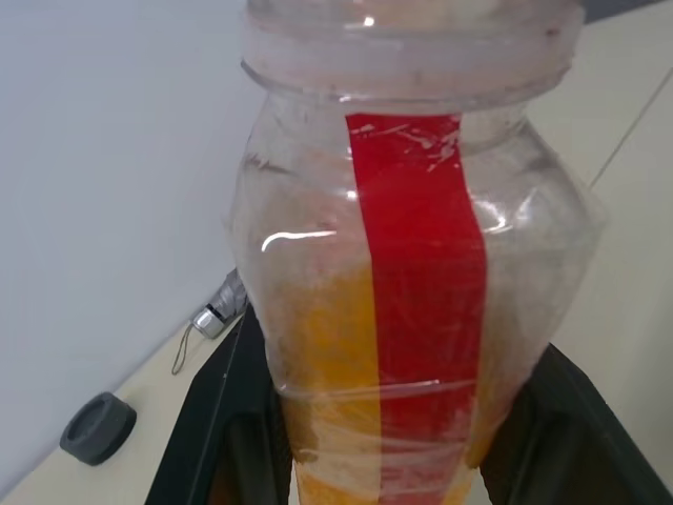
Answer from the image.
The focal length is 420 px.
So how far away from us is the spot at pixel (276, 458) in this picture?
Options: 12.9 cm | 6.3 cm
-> 6.3 cm
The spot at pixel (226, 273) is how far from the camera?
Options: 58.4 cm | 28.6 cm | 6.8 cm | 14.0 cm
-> 58.4 cm
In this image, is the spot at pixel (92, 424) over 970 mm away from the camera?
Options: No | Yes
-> No
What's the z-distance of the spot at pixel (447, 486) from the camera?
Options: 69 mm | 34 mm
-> 69 mm
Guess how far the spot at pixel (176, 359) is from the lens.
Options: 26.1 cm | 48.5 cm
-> 48.5 cm
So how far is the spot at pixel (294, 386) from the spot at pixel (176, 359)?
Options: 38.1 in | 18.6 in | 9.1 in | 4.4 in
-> 18.6 in
